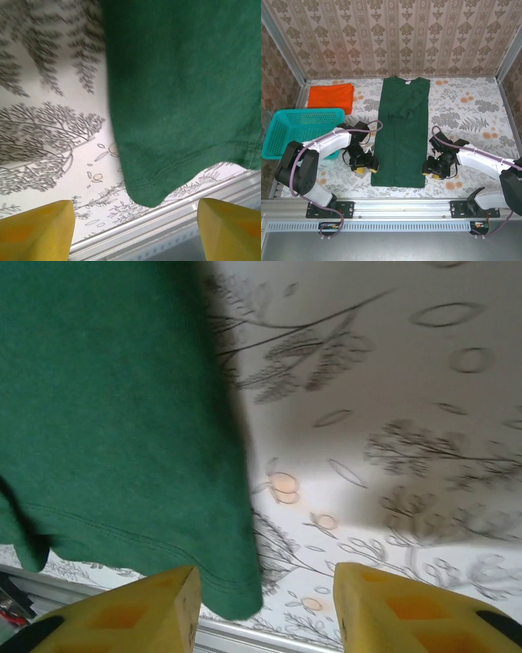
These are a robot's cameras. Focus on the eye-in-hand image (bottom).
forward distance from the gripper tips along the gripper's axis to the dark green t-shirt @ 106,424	3.7cm
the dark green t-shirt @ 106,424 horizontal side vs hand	Left
